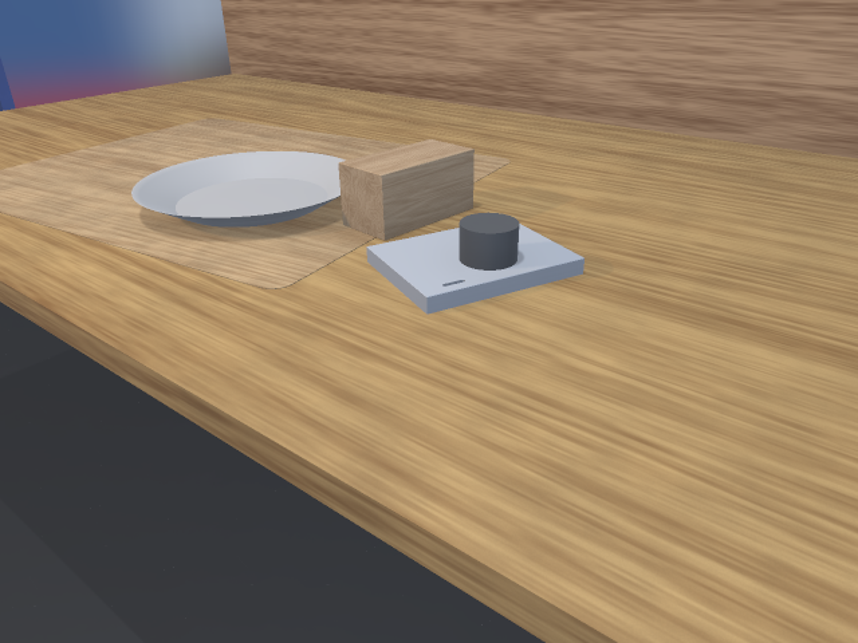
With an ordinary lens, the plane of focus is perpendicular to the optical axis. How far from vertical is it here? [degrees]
29

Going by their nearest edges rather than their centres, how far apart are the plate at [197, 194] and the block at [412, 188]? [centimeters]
1.0

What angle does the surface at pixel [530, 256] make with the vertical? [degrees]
90

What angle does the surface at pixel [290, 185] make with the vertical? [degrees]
89

